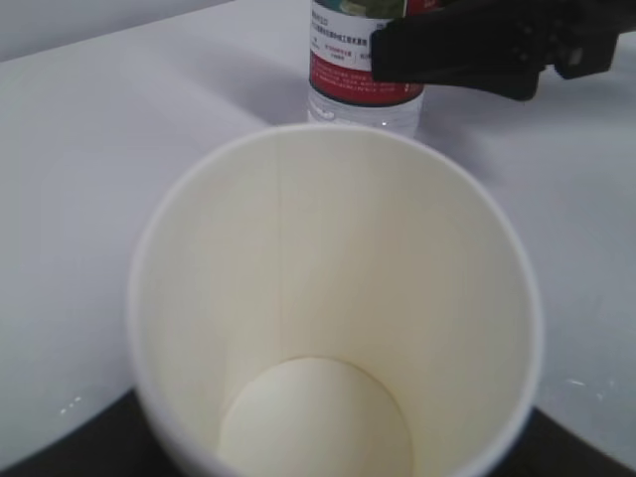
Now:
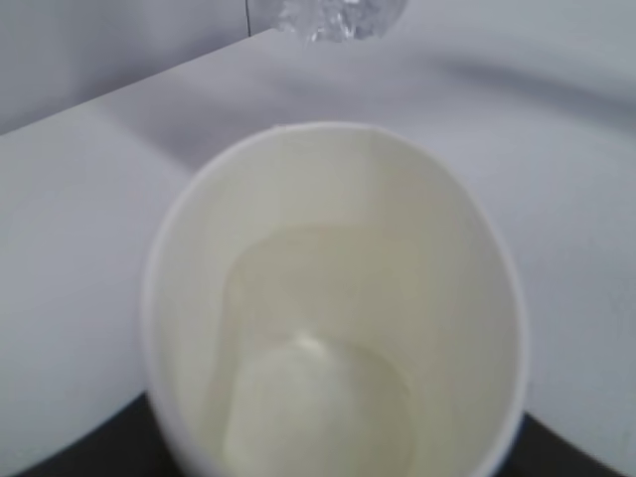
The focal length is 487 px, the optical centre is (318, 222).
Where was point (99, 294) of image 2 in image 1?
[97, 185]
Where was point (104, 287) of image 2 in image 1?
[102, 180]
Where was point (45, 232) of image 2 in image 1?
[47, 137]
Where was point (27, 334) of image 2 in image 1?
[26, 211]
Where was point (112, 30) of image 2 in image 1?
out of view
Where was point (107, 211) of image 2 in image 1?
[108, 124]
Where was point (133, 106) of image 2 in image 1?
[137, 48]
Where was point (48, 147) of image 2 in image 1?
[53, 75]
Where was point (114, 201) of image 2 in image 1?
[115, 117]
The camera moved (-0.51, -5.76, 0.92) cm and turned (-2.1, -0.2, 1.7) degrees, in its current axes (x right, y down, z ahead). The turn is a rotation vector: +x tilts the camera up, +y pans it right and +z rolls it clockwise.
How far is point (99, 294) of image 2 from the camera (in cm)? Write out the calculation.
In image 1: (97, 185)
Lens distortion: small
With the camera's turn undone = (97, 185) rotated by (2.1, 0.2, -1.7) degrees = (97, 174)
Disparity in y = 174 - 294 = -120 px
Pixels from centre = 174 - 222 = -48 px
Depth = (focal length * move down - pixels from centre * move ahead) / disparity = (487 * (-5.76) - (-48) * 0.92) / (-120) = (-2805.12 - (-44.16)) / (-120) = -2760.96 / (-120) = 23.0 cm
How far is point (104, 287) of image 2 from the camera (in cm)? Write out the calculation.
In image 1: (102, 180)
Lens distortion: small
With the camera's turn undone = (102, 180) rotated by (2.1, 0.2, -1.7) degrees = (102, 168)
Disparity in y = 168 - 287 = -119 px
Pixels from centre = 168 - 222 = -54 px
Depth = (focal length * move down - pixels from centre * move ahead) / disparity = (487 * (-5.76) - (-54) * 0.92) / (-119) = (-2805.12 - (-49.68)) / (-119) = -2755.44 / (-119) = 23.2 cm
